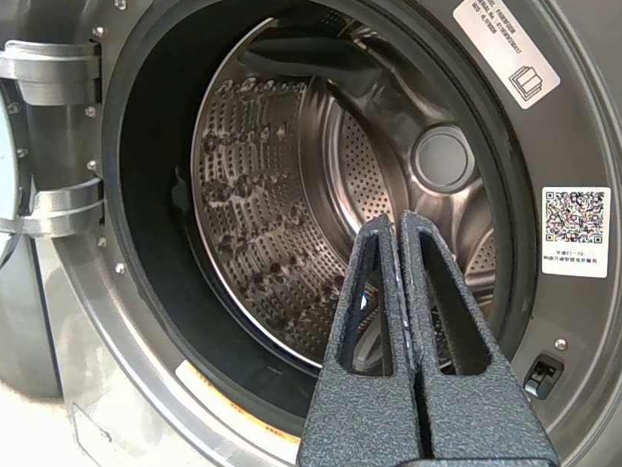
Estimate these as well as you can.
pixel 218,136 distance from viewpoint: 22.1 inches
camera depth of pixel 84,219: 21.6 inches
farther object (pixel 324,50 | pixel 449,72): Pixel 324,50
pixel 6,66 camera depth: 17.4 inches
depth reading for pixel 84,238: 22.3 inches
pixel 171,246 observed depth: 23.0 inches
